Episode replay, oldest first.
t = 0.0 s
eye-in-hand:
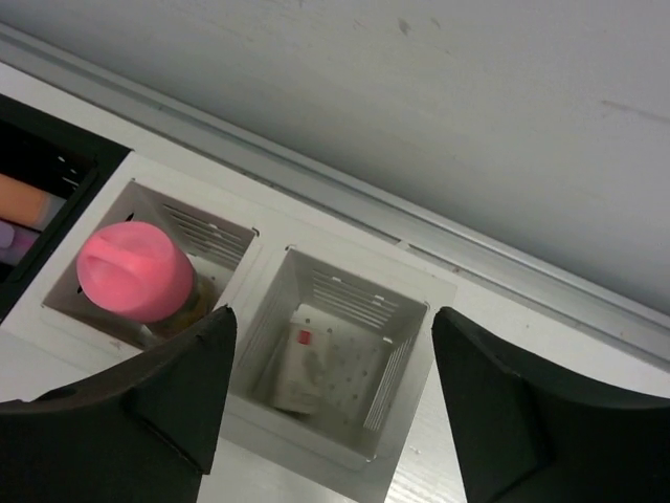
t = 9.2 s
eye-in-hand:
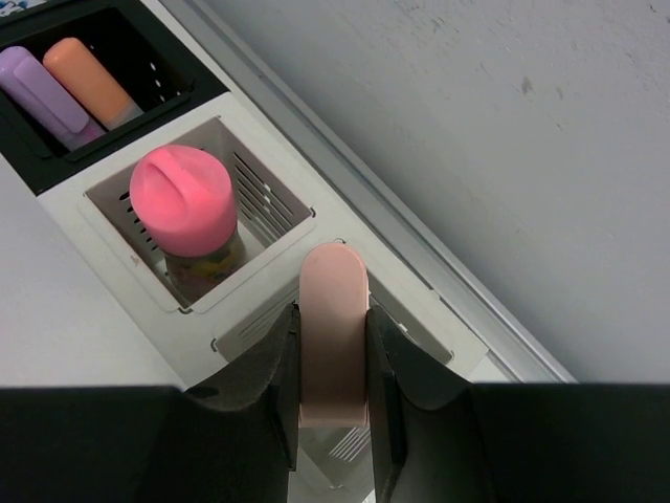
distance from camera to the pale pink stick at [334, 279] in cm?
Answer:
13.4 cm
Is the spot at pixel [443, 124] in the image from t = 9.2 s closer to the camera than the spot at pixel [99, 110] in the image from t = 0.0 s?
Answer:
yes
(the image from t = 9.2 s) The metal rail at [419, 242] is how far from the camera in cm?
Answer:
38.0 cm
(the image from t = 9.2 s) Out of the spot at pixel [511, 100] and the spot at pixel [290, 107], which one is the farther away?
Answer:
the spot at pixel [290, 107]
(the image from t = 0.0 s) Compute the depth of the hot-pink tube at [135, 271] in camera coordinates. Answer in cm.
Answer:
16.9 cm
